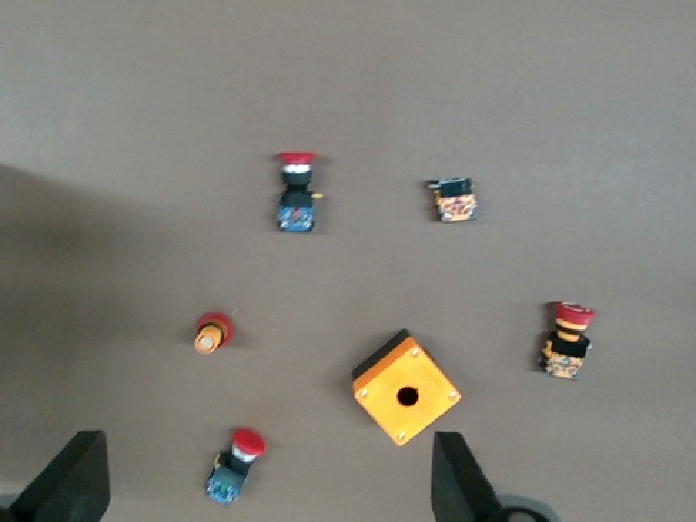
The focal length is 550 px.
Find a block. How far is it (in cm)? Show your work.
Pixel: (402, 387)
Edges: (369, 416), (434, 362)
Size in pixels = sqrt((434 - 369)^2 + (416 - 362)^2) = 85 px
Real size ≈ 8.2 cm
Depth = focal length * real size / size in pixels = 550 * 8.2 / 85 = 53.1 cm
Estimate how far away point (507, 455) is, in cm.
60.7
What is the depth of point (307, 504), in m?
0.618
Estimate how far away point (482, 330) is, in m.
0.586
